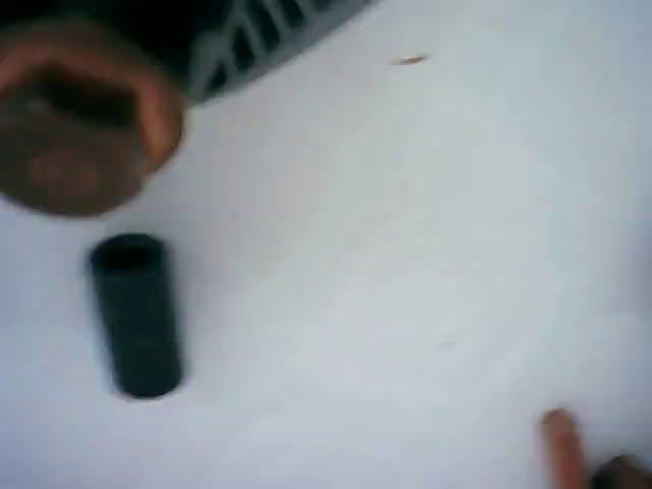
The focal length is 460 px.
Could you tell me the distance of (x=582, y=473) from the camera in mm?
178

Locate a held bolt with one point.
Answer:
[82,132]
